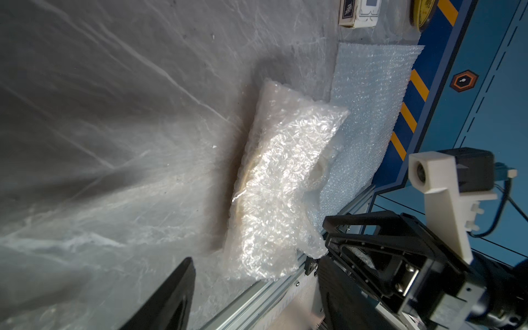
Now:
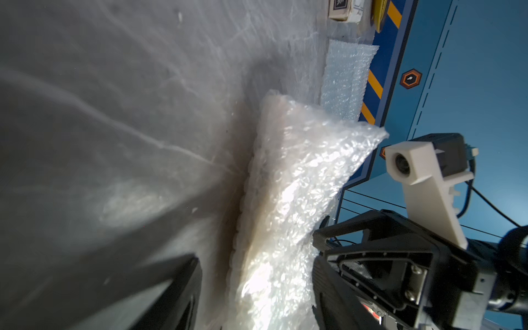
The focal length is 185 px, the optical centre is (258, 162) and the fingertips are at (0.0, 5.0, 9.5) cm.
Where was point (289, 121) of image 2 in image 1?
[273, 97]
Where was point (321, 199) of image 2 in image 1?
[303, 160]
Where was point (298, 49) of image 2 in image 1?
[302, 51]
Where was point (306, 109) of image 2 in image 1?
[287, 90]
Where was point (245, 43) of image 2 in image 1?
[254, 48]
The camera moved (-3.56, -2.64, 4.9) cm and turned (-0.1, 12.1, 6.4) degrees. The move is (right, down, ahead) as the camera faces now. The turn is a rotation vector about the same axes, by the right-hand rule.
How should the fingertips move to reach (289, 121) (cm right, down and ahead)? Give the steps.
Same point in image 1: (273, 97)
Lens distortion: small
With the camera's turn undone = (273, 97) rotated by (0.1, -12.1, -6.4) degrees = (226, 97)
Disparity in x = 226 - 289 = -63 px
Pixels from centre = 226 - 258 = -32 px
Depth = (focal length * move right - pixels from centre * move ahead) / disparity = (185 * (-3.56) - (-32) * 4.9) / (-63) = (-658.6 - (-156.8)) / (-63) = -501.8 / (-63) = 8.0 cm
Right of the camera = (x - centre x) * depth / focal length = (289 - 258) * 8.0 / 185 = 1.3 cm
Down from the camera = (y - centre y) * depth / focal length = (121 - 162) * 8.0 / 185 = -1.8 cm
From the fingertips = (right, down, depth) - fingertips = (1.3, -1.8, 8.0) - (0.0, 5.0, 9.5) = (1.3, -6.8, -1.5) cm
Is that point where the fingertips would close? no
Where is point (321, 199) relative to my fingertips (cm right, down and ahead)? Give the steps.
Same point in image 1: (303, 160)
Lens distortion: small
With the camera's turn undone = (303, 160) rotated by (0.1, -12.1, -6.4) degrees = (263, 157)
Disparity in x = 263 - 321 = -58 px
Pixels from centre = 263 - 258 = 5 px
Depth = (focal length * move right - pixels from centre * move ahead) / disparity = (185 * (-3.56) - 5 * 4.9) / (-58) = (-658.6 - 24.5) / (-58) = -683.1 / (-58) = 11.8 cm
Right of the camera ~ 4.0 cm
Down from the camera ~ 2.2 cm
From the fingertips = (right, down, depth) - fingertips = (4.0, 2.2, 11.8) - (0.0, 5.0, 9.5) = (4.0, -2.8, 2.3) cm
Is that point where the fingertips would close? no
